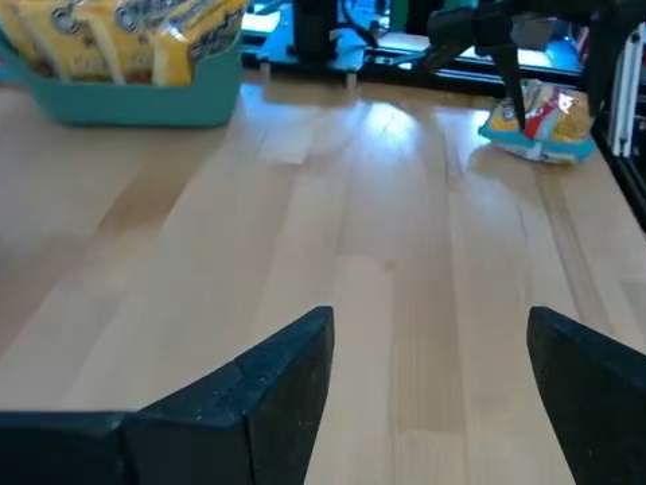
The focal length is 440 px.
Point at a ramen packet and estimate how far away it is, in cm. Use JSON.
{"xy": [553, 140], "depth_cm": 45.2}
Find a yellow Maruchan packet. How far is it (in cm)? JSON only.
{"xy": [63, 35], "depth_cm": 37.3}
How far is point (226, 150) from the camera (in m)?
0.428
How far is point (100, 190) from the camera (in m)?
0.370
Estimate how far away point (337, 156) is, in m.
0.441
